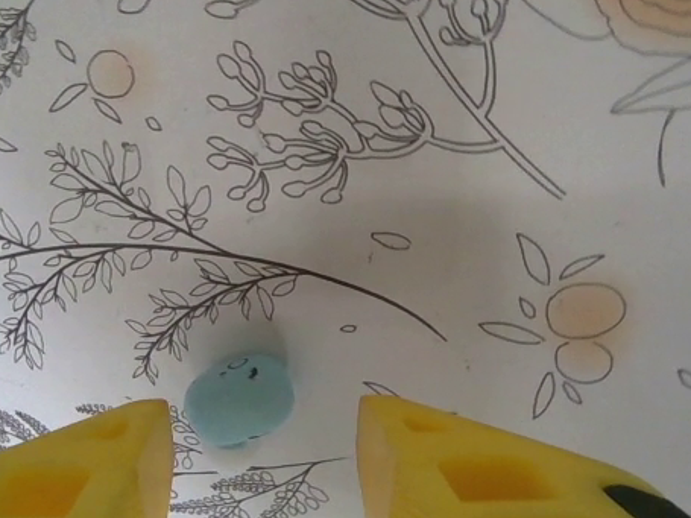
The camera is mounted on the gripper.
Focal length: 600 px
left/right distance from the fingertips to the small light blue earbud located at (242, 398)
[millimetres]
4 left

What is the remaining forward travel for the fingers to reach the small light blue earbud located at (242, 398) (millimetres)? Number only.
18

